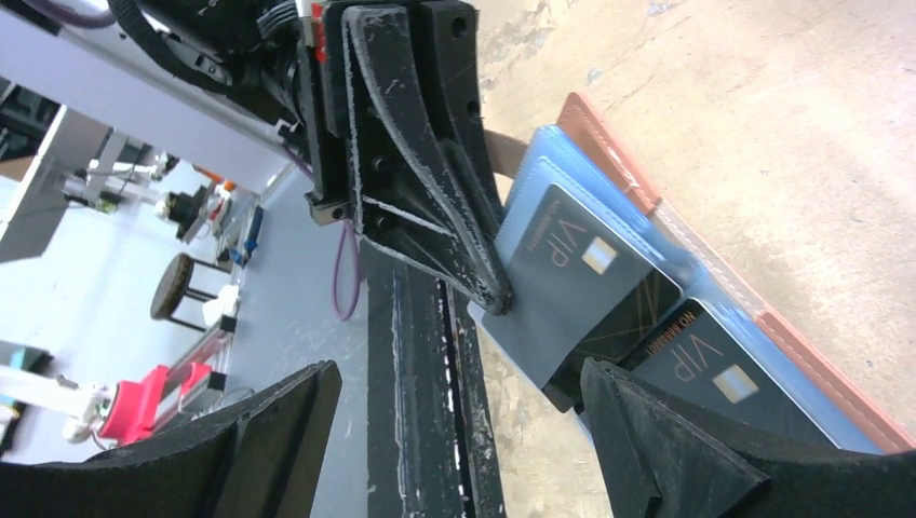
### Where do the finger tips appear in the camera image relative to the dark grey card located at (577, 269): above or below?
below

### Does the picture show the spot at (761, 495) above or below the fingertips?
below

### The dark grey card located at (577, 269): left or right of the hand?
right

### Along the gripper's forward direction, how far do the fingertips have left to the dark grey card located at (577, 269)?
31 millimeters

